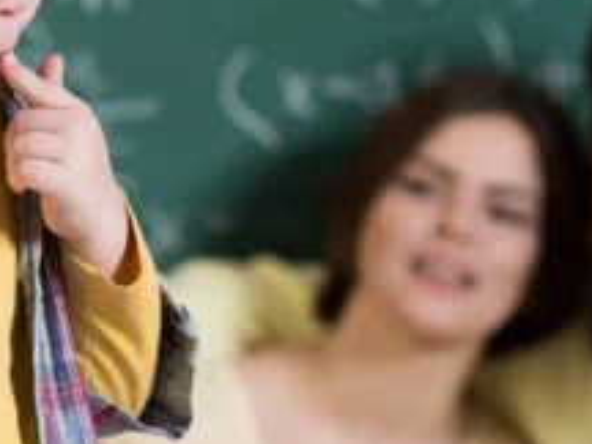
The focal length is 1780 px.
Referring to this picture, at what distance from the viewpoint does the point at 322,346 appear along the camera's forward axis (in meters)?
2.15

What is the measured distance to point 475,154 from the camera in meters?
2.06

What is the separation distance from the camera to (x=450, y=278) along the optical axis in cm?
203

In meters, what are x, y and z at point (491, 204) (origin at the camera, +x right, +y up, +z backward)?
(0.22, 0.02, -2.05)

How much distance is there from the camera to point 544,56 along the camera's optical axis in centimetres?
230

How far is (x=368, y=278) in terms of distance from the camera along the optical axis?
2080mm

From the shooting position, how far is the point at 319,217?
229 cm

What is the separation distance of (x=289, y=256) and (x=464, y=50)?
34cm

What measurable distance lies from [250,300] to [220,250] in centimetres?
10

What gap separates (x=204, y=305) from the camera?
2.13 m

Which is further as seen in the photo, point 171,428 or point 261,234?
point 261,234

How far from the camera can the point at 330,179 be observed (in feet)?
7.48

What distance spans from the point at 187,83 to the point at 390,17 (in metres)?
0.27

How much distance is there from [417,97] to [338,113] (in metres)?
0.16

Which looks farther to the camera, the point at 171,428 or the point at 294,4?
the point at 294,4

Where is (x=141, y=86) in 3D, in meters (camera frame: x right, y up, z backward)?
(-0.19, 0.17, -2.18)

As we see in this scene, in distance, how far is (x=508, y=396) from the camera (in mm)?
2183

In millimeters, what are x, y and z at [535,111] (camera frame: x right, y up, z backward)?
(280, 131, -2114)

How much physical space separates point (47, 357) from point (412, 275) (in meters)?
0.92

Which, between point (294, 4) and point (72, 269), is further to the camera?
point (294, 4)

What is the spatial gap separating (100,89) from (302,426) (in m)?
0.47
